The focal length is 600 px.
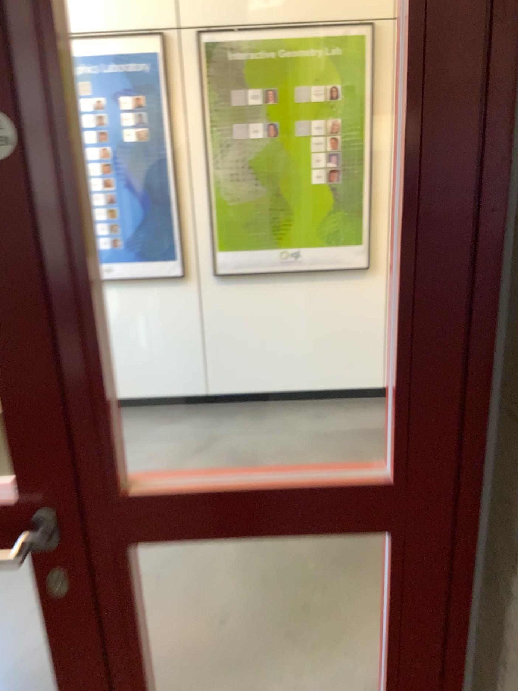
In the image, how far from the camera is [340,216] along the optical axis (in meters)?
3.36

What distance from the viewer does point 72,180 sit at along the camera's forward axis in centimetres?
74

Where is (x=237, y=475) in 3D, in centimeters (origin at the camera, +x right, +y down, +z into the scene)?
(-3, 20, 92)

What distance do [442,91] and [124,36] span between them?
112 inches

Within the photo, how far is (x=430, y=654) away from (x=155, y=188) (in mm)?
2865

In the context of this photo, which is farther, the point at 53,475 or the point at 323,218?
the point at 323,218

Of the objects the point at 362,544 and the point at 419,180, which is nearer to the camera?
the point at 419,180

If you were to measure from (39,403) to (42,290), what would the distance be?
0.16m

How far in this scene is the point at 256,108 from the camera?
10.4 feet

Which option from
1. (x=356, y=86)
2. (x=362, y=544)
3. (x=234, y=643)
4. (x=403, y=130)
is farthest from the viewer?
(x=356, y=86)

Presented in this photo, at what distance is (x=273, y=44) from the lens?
10.1ft

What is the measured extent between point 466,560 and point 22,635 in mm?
1705

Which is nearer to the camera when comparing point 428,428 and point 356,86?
point 428,428

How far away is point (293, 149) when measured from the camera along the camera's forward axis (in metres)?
3.26

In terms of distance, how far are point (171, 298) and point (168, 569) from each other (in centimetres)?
167

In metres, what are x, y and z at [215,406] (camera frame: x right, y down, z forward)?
(-0.27, 0.38, 3.74)

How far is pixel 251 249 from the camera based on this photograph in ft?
11.1

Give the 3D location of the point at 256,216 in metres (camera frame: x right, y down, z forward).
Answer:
(-0.01, -0.73, 3.35)

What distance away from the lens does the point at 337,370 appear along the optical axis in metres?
3.72

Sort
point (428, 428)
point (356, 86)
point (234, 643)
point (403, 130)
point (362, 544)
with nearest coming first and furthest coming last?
point (403, 130) → point (428, 428) → point (234, 643) → point (362, 544) → point (356, 86)

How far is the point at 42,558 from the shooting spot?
904 mm

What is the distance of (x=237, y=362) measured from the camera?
145 inches

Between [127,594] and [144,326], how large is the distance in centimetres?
274
